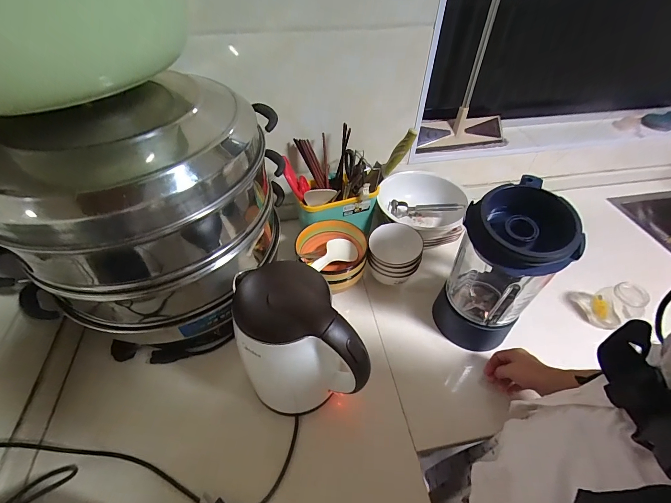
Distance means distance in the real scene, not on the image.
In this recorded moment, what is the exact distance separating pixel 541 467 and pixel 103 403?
2.110 ft

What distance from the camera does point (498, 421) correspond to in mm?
529

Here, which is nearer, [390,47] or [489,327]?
[489,327]

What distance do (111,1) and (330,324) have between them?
0.418 m

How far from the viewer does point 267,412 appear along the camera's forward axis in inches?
21.14

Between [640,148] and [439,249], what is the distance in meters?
0.710

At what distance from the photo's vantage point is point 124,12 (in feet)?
1.116

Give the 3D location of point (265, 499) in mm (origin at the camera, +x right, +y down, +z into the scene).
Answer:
(-104, 367, 476)

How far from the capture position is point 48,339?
0.574 m

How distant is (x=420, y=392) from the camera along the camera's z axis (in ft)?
1.921

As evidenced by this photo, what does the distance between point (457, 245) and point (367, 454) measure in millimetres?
494

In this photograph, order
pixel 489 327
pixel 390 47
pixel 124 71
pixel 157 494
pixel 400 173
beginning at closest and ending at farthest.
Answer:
pixel 124 71 < pixel 157 494 < pixel 489 327 < pixel 390 47 < pixel 400 173

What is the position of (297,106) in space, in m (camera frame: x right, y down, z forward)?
(-0.101, -0.389, 0.863)

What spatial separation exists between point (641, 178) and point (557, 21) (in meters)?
0.535

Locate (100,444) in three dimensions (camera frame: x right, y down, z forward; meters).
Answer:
(-0.371, 0.305, 0.507)

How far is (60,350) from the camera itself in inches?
23.43

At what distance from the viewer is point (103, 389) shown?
57.0cm

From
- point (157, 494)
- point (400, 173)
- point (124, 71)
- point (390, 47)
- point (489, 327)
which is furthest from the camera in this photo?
point (400, 173)

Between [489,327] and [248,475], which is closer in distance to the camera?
[248,475]

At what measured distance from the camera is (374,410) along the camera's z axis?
56.1cm

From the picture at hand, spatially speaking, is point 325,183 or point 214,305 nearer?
point 214,305

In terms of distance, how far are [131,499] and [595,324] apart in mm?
881

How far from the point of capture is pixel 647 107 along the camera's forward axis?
0.957 m
